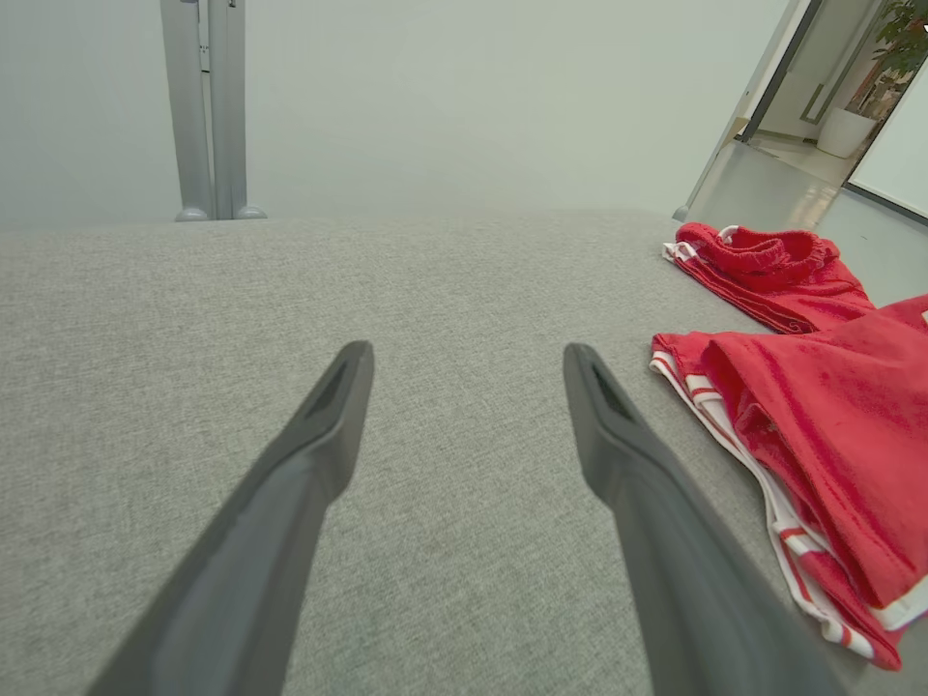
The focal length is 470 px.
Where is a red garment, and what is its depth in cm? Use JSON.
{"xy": [778, 274], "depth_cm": 40.2}
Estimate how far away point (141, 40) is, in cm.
46.0
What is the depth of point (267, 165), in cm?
59.9
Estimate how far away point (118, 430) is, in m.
0.172
